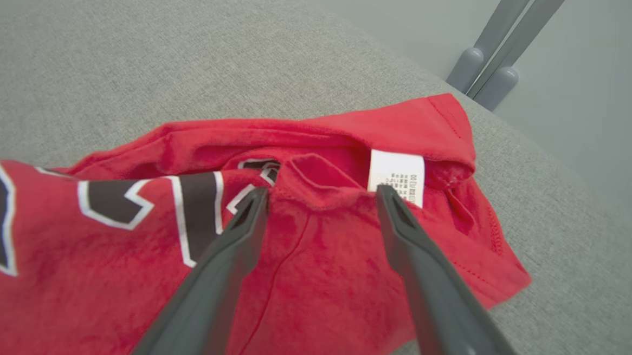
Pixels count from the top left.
<question>How far back from the lens is the white label at (397, 175) (meters)?</question>
<answer>About 0.121 m.</answer>
<question>Taking 0.2 m as the threshold, is the spot at pixel (407, 276) beyond it from the camera? Reply YES or NO.</question>
<answer>NO.</answer>
<question>Find the distance between the spot at pixel (407, 276) and the white label at (397, 175). Use meters.</question>
<answer>About 0.054 m.</answer>
<question>If you measured from the camera, would the spot at pixel (407, 253) or the spot at pixel (114, 30) be closer?</question>
<answer>The spot at pixel (407, 253).</answer>
<question>Where along the depth axis is the spot at pixel (340, 93), counting from the camera (meters)?</question>
<answer>About 0.208 m.</answer>
<question>Depth of the spot at pixel (37, 334) from the viewer (meters)?</question>
<answer>About 0.098 m.</answer>
<question>Looking at this photo, what's the depth of the spot at pixel (609, 140) (meters)?</question>
<answer>About 0.401 m.</answer>
